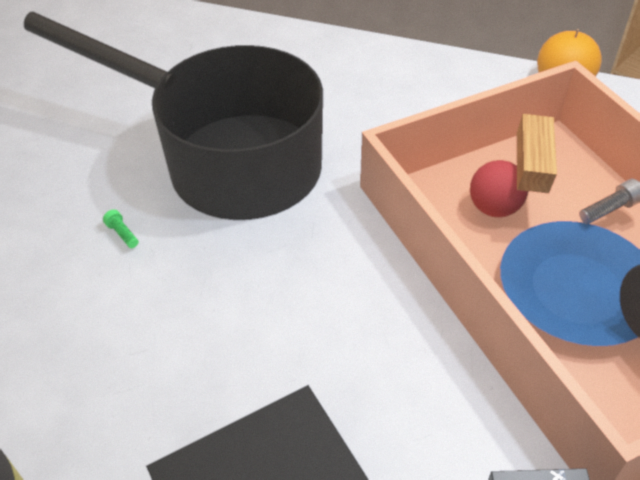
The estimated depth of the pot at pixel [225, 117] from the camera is 85.5 centimeters.
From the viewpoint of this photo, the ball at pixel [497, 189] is 70.8 centimeters away.
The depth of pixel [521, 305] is 65.8 centimeters.
